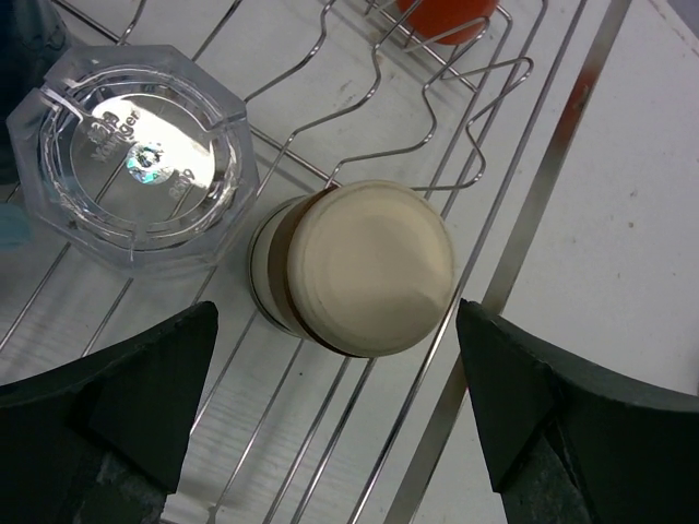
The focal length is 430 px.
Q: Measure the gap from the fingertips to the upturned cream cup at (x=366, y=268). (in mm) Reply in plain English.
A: 27 millimeters from the fingertips.
